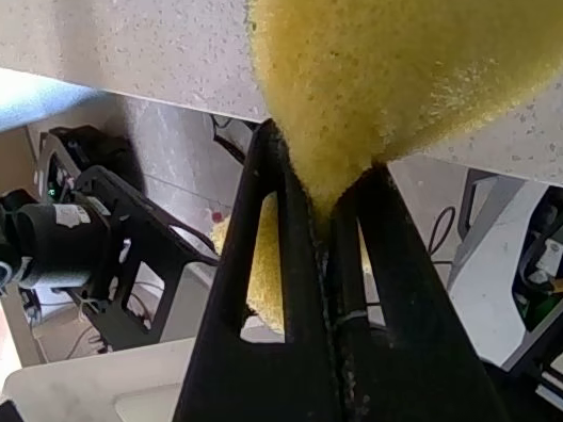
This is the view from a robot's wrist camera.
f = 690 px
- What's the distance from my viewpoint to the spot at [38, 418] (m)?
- About 0.37 meters
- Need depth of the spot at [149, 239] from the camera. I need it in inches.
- About 27 inches
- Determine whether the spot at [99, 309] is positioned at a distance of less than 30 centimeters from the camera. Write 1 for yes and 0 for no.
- 0
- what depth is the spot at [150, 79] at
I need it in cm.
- About 55 centimeters
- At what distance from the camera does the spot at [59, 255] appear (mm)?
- About 681 millimeters
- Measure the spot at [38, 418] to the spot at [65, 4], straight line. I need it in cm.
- About 40 centimeters
